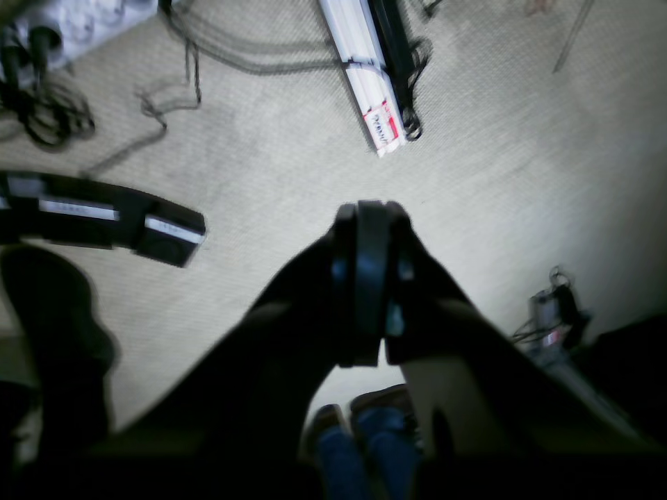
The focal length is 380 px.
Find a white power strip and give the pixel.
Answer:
(368, 91)

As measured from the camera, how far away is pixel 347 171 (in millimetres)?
428

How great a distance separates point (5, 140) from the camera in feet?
1.085

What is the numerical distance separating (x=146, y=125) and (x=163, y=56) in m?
0.061

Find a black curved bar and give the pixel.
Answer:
(66, 216)

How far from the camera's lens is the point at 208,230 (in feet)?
1.389

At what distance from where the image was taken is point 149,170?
37.3 centimetres

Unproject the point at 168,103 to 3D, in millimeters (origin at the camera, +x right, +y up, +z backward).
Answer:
(-143, 129, -345)

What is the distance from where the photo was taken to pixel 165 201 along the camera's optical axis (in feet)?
1.284

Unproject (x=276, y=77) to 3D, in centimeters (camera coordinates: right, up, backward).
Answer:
(-5.1, 15.9, -35.5)

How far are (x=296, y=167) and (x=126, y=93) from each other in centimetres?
16.0

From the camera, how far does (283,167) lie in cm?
40.5

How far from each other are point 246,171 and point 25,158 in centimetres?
18.2

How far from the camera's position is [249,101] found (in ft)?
1.185

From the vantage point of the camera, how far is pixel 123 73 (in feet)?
1.065
